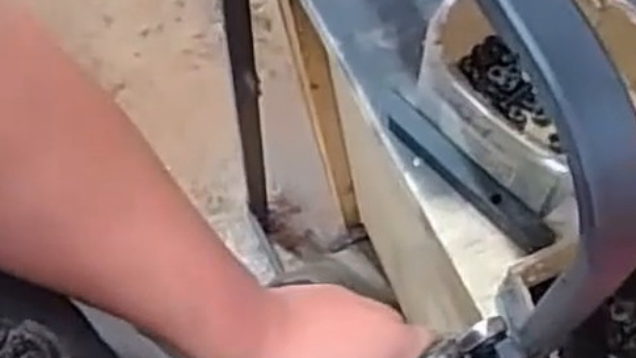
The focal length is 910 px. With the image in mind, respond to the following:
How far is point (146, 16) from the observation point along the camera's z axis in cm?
166.7

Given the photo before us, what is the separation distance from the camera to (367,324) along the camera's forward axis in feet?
1.605

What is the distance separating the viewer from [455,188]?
0.661 meters

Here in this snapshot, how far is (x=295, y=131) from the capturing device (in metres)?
1.517

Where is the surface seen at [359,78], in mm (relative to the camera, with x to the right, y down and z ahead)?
(34, -80, 716)

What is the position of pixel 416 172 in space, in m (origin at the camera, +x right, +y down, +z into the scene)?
(0.075, -0.005, 0.679)

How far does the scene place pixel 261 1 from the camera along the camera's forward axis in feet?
5.430

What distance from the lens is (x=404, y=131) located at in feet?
2.235

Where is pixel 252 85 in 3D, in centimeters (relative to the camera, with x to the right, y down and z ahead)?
(-7.3, -10.8, 106.5)

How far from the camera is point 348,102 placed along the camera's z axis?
995 millimetres

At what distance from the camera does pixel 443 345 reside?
19.33 inches

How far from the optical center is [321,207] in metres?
1.487
